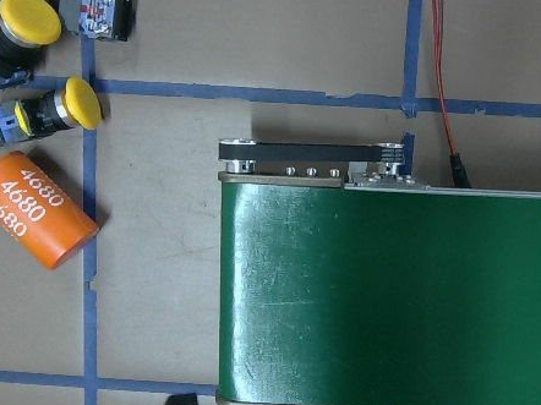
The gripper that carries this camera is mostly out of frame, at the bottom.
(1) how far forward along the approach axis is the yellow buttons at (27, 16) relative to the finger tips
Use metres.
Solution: Around 0.223 metres forward.
